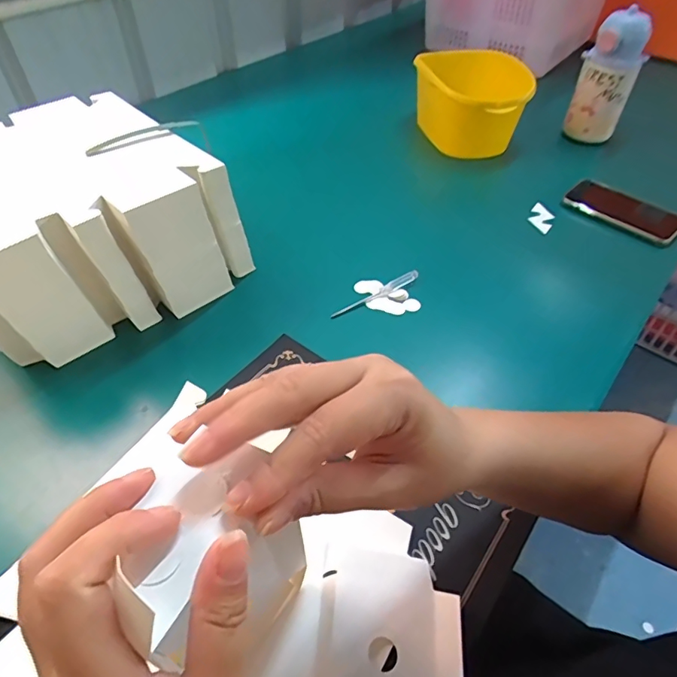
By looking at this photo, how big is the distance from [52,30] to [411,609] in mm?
959

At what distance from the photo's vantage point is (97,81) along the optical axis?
0.873 metres

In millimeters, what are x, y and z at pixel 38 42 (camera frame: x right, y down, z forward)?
(-474, -468, 776)

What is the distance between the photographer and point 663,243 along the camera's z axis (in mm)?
630

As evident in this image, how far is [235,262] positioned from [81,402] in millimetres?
238

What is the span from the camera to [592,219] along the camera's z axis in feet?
2.255

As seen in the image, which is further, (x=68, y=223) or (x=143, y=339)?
(x=143, y=339)

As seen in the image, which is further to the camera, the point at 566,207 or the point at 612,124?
the point at 612,124

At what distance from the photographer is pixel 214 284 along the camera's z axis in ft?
1.806

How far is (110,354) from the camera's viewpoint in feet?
1.772

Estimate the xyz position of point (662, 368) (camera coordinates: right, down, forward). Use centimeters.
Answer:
(92.4, 8.7, 140.1)

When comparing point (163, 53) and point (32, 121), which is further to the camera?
point (163, 53)

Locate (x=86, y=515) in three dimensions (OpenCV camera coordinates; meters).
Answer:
(-0.093, 0.066, 0.182)

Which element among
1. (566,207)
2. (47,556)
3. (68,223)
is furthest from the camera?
(566,207)

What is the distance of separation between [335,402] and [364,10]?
151.9 centimetres

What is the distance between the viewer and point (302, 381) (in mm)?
204

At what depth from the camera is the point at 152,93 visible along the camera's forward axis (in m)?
0.961

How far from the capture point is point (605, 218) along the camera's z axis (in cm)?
66.7

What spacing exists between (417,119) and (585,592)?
40.04 inches

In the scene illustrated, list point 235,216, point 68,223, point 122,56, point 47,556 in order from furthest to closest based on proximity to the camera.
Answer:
point 122,56 → point 235,216 → point 68,223 → point 47,556

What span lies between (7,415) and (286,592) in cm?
41.0

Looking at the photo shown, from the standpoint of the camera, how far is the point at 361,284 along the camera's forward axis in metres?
0.581

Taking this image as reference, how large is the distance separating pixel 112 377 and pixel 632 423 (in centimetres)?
51.9
